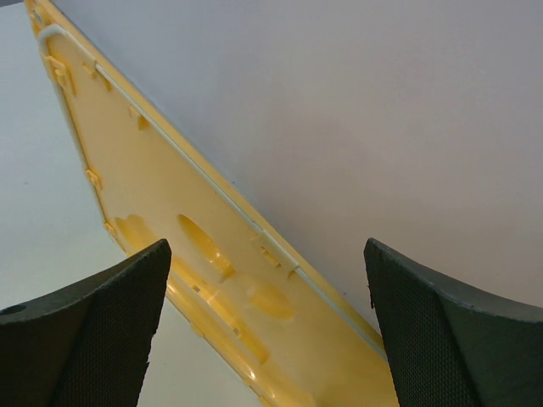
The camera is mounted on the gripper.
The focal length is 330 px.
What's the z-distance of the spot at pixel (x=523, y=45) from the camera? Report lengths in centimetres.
20.9 centimetres.
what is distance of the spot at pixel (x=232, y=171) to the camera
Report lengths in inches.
20.9 inches.
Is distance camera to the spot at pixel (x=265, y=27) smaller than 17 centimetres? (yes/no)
No.
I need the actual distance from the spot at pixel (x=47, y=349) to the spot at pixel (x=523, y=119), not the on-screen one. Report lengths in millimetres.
293 millimetres.
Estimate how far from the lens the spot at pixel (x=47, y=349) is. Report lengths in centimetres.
7.0 centimetres.
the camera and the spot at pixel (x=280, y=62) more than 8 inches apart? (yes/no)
Yes.
